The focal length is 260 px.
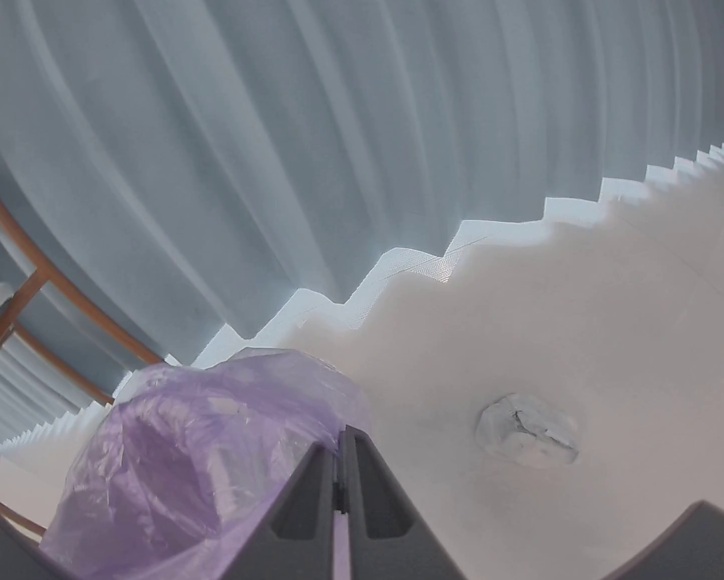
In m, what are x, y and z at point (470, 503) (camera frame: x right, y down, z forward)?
(0.117, 0.218, 0.208)

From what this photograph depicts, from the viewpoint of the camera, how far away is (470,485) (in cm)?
22.3

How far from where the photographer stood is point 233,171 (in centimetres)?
37.4

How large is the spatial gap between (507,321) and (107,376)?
0.886m

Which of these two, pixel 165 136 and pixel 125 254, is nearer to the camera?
pixel 165 136

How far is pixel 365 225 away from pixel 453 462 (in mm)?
406

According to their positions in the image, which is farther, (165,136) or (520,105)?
(520,105)

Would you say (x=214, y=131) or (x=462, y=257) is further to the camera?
(x=462, y=257)

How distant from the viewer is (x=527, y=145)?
395 mm

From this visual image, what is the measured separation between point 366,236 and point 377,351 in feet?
0.734

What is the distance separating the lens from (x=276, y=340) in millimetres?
474

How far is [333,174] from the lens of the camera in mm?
400

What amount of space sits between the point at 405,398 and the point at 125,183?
0.505m

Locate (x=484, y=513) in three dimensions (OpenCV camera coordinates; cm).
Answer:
(12.8, 22.2, 19.4)

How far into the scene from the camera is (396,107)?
34.3 cm

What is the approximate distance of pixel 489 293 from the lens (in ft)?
1.309

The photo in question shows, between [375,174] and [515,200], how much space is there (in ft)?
0.928

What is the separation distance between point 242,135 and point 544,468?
0.544m

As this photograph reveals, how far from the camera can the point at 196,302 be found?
490 millimetres

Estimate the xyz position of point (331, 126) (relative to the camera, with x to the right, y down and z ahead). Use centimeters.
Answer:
(-4.5, -26.0, 37.2)

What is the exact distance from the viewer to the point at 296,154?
1.110 ft
